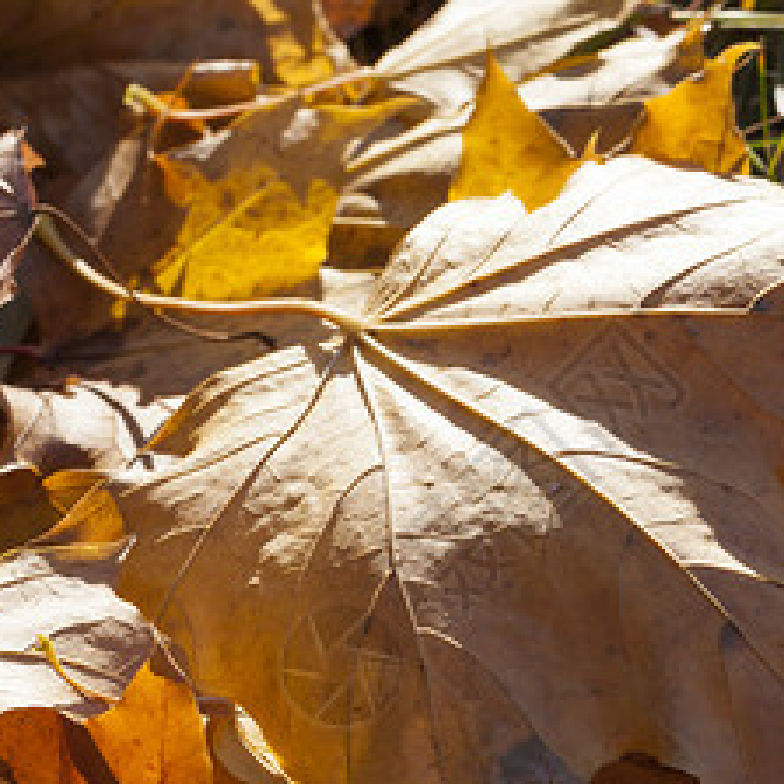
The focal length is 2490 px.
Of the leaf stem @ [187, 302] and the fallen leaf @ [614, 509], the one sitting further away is the leaf stem.
